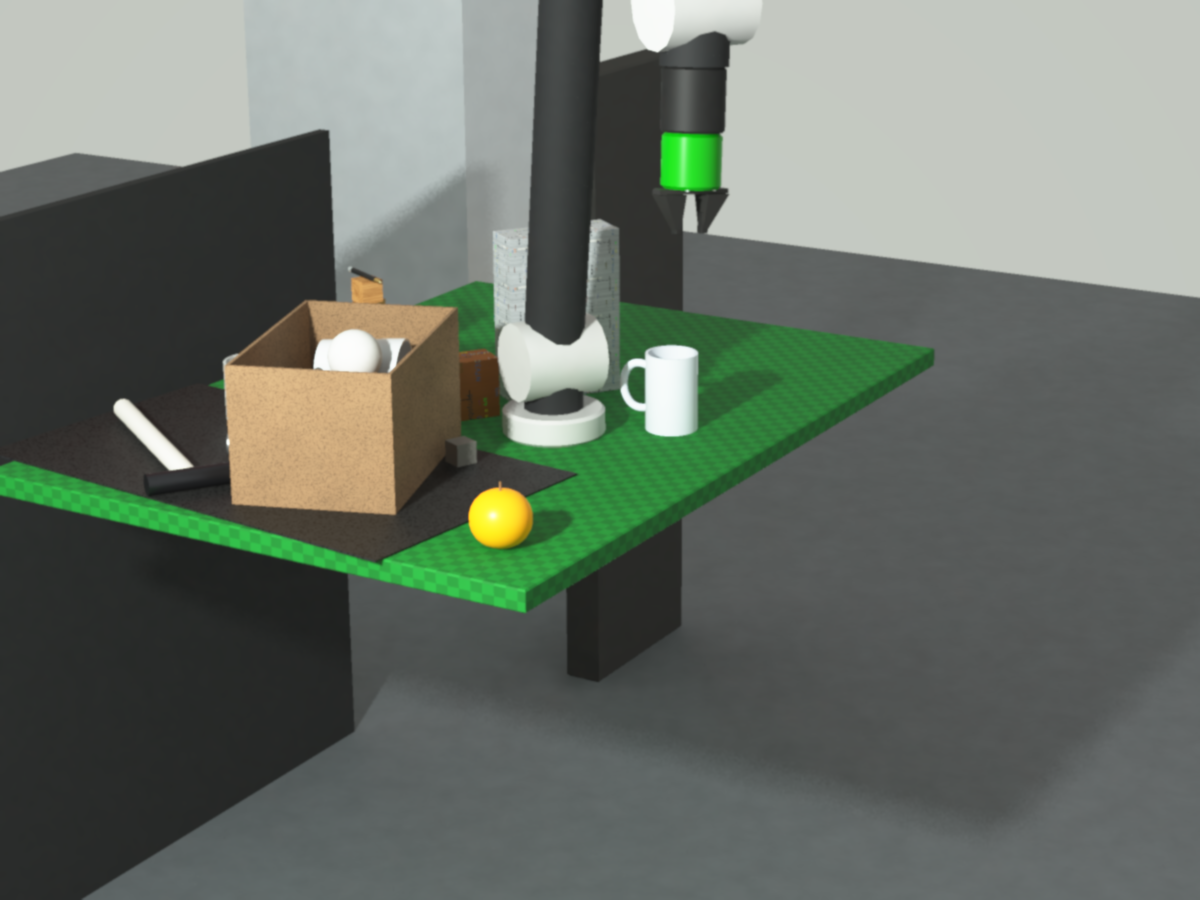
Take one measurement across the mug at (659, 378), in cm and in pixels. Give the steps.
Physical size ≈ 11.6 cm
Edges: (659, 347), (659, 434)
Apparent size = 434 - 347 = 87 px
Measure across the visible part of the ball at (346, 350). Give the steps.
Physical size ≈ 6.4 cm
Edges: (328, 349), (381, 352)
Apparent size = √((381 - 328)² + (352 - 349)²) = 53 px
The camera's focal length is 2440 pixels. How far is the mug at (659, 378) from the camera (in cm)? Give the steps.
Distance = focal length × physical size / apparent size = 2440 × 11.6 / 87 = 325.3 cm
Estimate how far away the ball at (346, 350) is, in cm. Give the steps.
Distance = focal length × physical size / apparent size = 2440 × 6.4 / 53 = 294.6 cm
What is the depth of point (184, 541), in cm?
382.1
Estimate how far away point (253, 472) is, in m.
2.865
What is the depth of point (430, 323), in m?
3.079
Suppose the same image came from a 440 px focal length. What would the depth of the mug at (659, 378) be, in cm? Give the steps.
Distance = focal length × physical size / apparent size = 440 × 11.6 / 87 = 58.7 cm
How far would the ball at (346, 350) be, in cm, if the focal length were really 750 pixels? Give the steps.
Distance = focal length × physical size / apparent size = 750 × 6.4 / 53 = 90.6 cm
